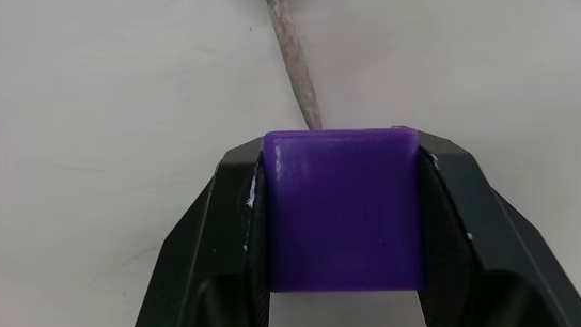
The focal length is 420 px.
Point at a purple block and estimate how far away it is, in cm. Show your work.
Position in the image: (341, 187)
Edge pixels: (340, 131), (345, 290)
Size in the image = √((345 - 340)² + (290 - 131)²) = 159 px
Actual size ≈ 2.9 cm
Distance from the camera = focal length · actual size / size in the image = 420 · 2.9 / 159 = 7.7 cm
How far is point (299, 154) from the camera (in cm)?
8.0
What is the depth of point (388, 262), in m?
0.075
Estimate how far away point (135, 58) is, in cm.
11.2
